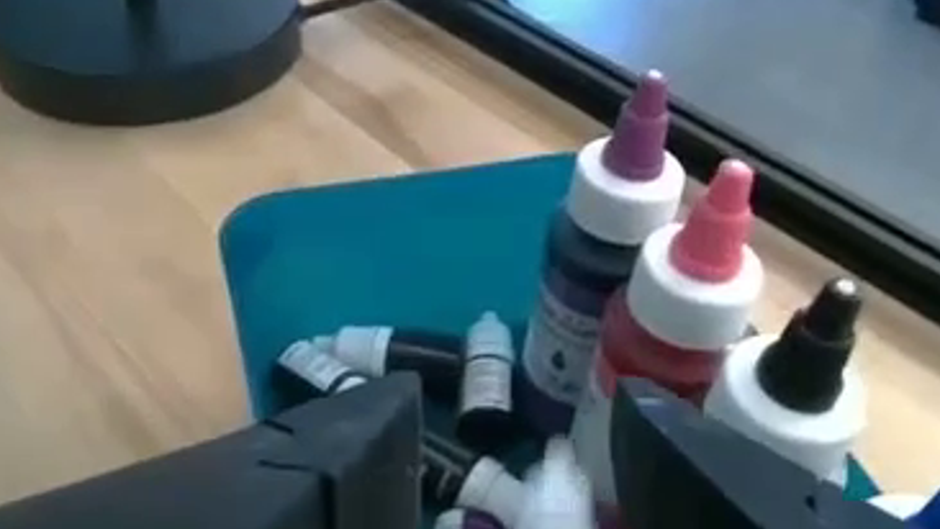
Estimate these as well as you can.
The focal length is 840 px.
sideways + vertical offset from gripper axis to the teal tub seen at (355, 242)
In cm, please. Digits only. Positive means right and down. -3.9, 2.8
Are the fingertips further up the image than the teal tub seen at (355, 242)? no
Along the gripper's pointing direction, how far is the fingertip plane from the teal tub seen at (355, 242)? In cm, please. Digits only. 14.9
